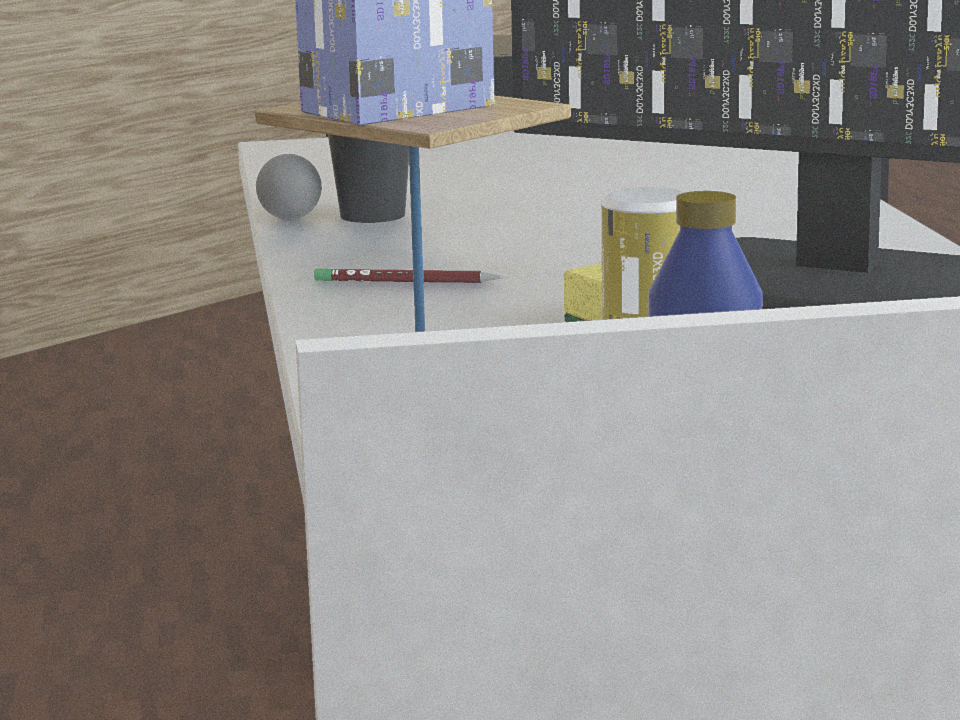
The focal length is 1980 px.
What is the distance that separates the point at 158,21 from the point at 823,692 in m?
3.65

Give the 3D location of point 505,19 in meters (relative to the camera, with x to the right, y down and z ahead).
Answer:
(0.067, -0.888, 5.176)

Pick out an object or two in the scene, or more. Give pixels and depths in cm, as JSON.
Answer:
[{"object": "pen", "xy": [403, 275], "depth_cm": 149.4}]

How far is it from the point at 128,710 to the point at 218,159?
215.3 cm

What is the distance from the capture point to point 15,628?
288.8cm

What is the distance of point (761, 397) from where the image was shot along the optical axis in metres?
0.90

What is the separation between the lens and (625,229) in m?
1.12

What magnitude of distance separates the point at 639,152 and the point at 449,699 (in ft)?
3.70

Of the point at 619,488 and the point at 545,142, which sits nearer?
the point at 619,488

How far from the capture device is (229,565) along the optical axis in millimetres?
3098

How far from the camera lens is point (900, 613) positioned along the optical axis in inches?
37.11

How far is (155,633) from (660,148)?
124.2cm

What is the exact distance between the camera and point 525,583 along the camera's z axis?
90.9cm

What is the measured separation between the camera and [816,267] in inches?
57.82

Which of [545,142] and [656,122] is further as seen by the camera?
[545,142]

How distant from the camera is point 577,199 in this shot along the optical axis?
1.77m

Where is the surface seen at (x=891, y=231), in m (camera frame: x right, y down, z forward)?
(0.336, -0.105, 1.619)

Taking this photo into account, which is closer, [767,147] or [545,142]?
[767,147]
